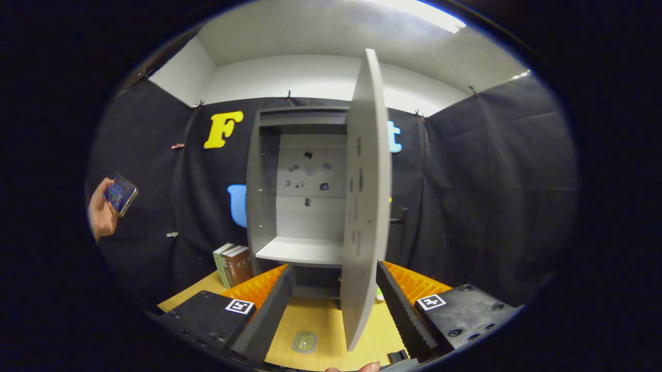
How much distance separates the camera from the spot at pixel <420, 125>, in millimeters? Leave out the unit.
1128
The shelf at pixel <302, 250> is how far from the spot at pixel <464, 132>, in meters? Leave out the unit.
1.092
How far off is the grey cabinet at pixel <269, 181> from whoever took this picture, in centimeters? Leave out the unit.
70.8
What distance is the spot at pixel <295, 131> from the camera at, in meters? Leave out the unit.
0.724
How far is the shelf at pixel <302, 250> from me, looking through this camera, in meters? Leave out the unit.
0.635
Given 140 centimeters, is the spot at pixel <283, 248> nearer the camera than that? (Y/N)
Y
